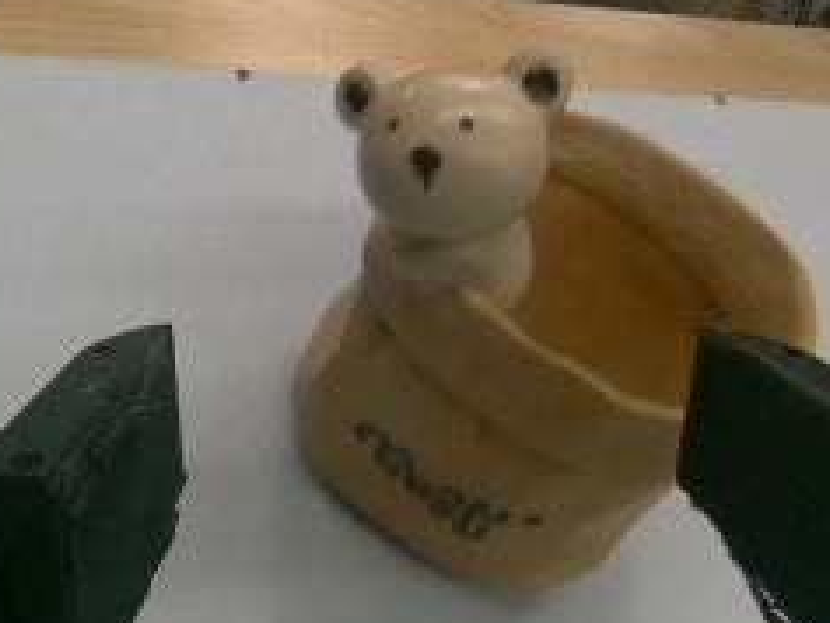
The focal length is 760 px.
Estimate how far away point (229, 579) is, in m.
0.164
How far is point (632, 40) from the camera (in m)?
0.381
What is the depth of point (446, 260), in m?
0.108
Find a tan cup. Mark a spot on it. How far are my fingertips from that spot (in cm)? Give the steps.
Where the fingertips would meet: pixel (421, 377), depth ≈ 11.2 cm
Tan cup: pixel (492, 418), depth ≈ 13.3 cm
Ahead = object depth - fingertip depth = 13.3 - 11.2 = 2.1 cm
Right of the fingertips ≈ 1.4 cm
Down from the fingertips ≈ 0.7 cm
Total distance = sqrt(ahead^2 + right^2 + down^2) = sqrt(2.1^2 + 1.4^2 + 0.7^2) = 2.6 cm
